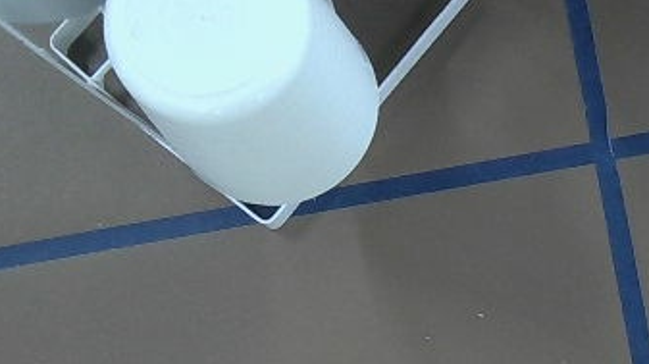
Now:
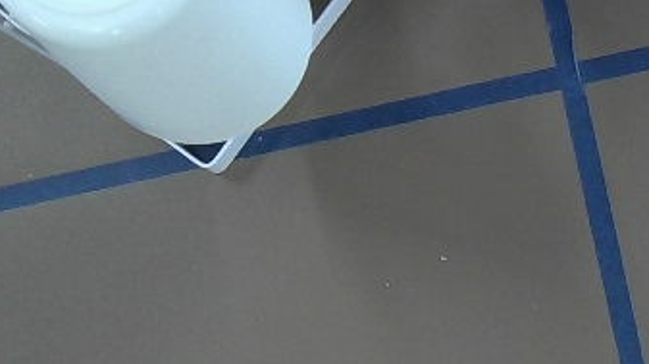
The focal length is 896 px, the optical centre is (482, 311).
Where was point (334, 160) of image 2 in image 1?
[382, 221]
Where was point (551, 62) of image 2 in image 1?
[586, 138]
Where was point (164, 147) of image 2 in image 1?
[227, 204]
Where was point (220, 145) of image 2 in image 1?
[280, 206]
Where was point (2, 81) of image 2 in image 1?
[79, 137]
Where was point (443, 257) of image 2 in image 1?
[480, 314]
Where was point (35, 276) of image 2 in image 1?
[99, 318]
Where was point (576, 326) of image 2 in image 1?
out of view
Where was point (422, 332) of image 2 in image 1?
out of view
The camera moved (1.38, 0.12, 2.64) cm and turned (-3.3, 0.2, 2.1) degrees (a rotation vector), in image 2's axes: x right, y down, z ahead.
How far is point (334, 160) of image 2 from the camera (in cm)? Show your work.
In image 1: (382, 221)
Lens distortion: small
With the camera's turn undone = (382, 221) rotated by (3.3, -0.2, -2.1) degrees = (374, 172)
Disparity in x = 374 − 334 = 40 px
Pixels from centre = 374 − 482 = -108 px
Depth = (focal length × move right − pixels from centre × move ahead) / disparity = (896 × 1.38 − (-108) × 2.64) / 40 = (1236.48 − (-285.12)) / 40 = 1521.6 / 40 = 38.0 cm
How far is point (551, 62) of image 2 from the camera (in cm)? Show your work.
In image 1: (586, 138)
Lens distortion: small
With the camera's turn undone = (586, 138) rotated by (3.3, -0.2, -2.1) degrees = (577, 80)
Disparity in x = 577 − 551 = 26 px
Pixels from centre = 577 − 482 = 95 px
Depth = (focal length × move right − pixels from centre × move ahead) / disparity = (896 × 1.38 − 95 × 2.64) / 26 = (1236.48 − 250.8) / 26 = 985.68 / 26 = 37.9 cm
